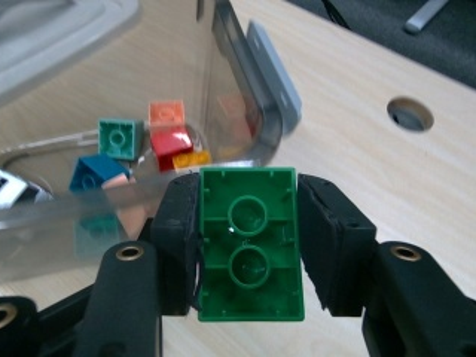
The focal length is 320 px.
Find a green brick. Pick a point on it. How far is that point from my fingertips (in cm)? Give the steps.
Where the fingertips would meet: pixel (246, 197), depth ≈ 11.2 cm
Green brick: pixel (249, 243), depth ≈ 9.4 cm
Ahead = object depth - fingertip depth = 9.4 - 11.2 = -1.8 cm
Right of the fingertips ≈ -0.1 cm
Down from the fingertips ≈ 1.2 cm
Total distance = √(ahead² + right² + down²) = √((-1.8)² + (-0.1)² + 1.2²) = 2.2 cm
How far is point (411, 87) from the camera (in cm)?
37.0
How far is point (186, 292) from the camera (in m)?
0.077
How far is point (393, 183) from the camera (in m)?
0.302
